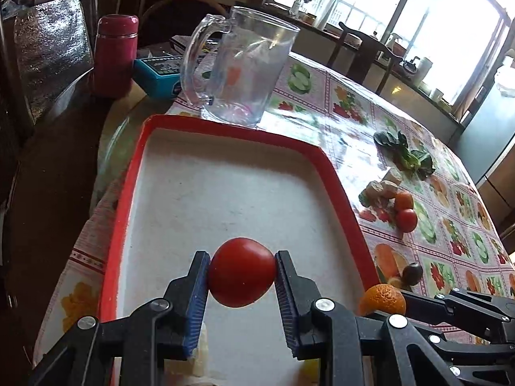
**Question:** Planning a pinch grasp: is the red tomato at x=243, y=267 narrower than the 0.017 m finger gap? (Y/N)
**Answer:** N.

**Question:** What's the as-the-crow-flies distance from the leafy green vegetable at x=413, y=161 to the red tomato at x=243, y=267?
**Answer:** 0.460 m.

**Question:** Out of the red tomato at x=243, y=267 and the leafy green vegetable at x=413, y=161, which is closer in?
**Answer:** The red tomato.

